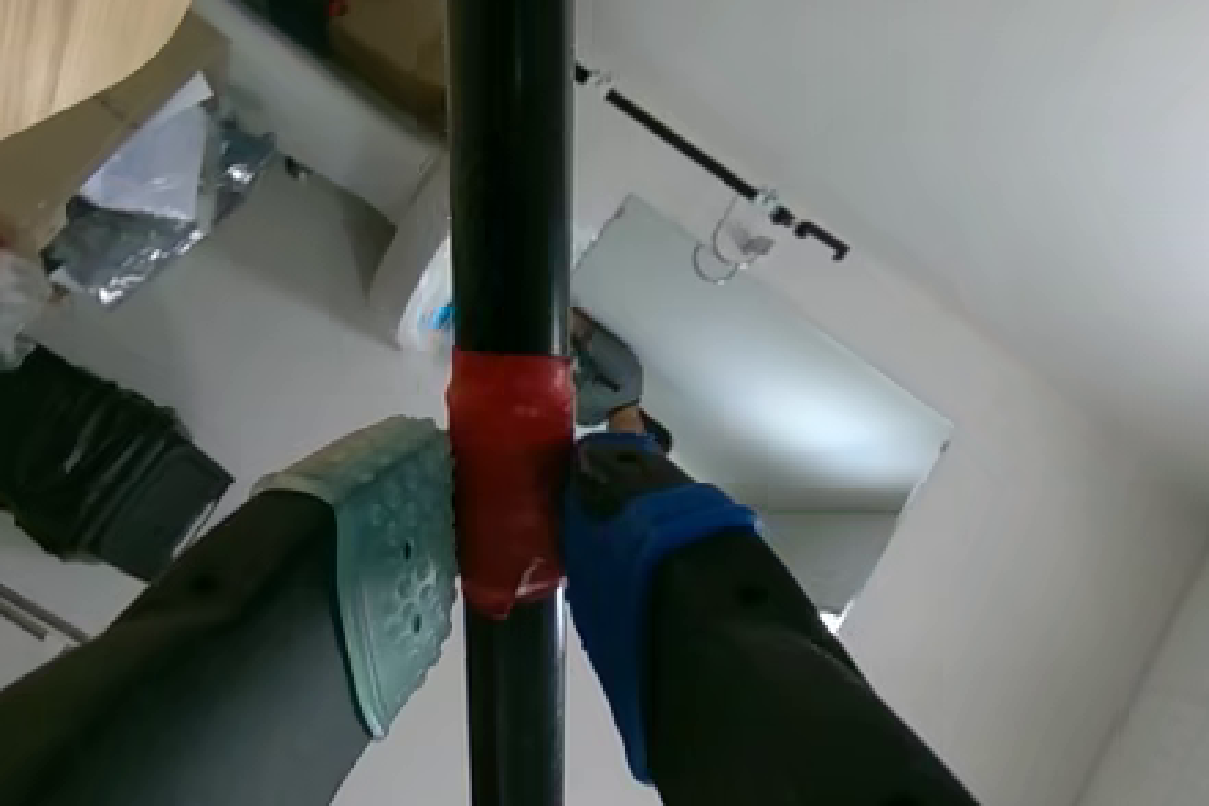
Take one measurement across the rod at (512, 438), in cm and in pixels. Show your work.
Actual size ≈ 1.3 cm
Edge pixels: (450, 438), (568, 438)
Apparent size = 568 − 450 = 118 px
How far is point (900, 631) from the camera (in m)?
2.38
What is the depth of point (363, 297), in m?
2.20
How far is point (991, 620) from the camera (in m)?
2.41
